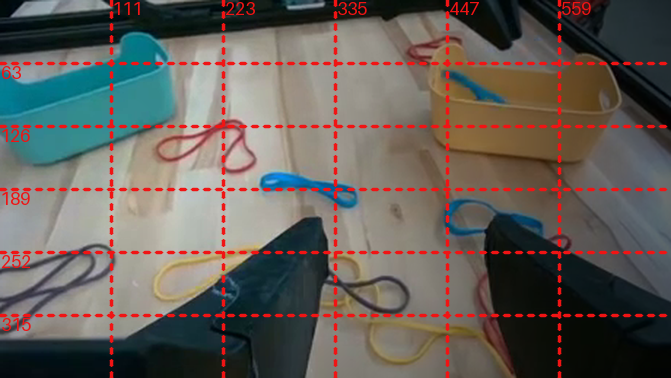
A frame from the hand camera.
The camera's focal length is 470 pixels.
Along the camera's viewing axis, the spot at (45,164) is 43 centimeters out.
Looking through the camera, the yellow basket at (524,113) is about 36 centimeters away.
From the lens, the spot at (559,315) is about 7 centimeters away.
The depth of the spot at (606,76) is 39 centimeters.
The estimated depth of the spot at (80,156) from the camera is 44 centimeters.
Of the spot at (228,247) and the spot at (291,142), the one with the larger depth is the spot at (291,142).
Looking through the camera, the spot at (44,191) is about 41 centimeters away.
